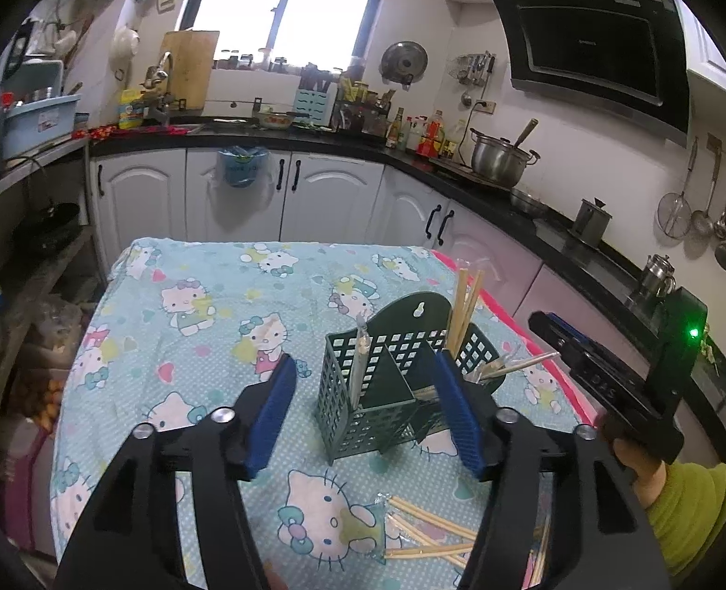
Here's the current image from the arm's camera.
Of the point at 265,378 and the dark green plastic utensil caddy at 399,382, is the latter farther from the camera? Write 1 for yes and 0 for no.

0

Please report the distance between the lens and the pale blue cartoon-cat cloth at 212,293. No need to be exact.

42 centimetres

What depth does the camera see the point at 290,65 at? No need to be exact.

119 centimetres

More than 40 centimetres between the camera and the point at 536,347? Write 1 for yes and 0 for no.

1

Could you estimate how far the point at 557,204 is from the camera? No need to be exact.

100 centimetres

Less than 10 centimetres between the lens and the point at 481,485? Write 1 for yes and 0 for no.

0

